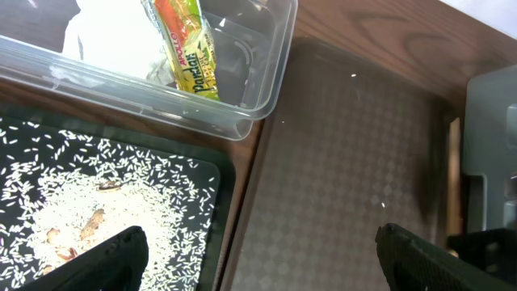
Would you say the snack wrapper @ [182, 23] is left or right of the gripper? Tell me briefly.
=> For the snack wrapper, it's left.
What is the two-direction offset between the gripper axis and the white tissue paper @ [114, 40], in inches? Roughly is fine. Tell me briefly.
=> Shift 6 inches to the left and 2 inches up.
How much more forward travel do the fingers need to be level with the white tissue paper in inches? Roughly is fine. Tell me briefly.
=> Approx. 9 inches.
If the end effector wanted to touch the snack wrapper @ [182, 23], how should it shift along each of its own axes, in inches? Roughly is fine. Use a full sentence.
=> Go 3 inches to the left, 3 inches up and 9 inches forward.
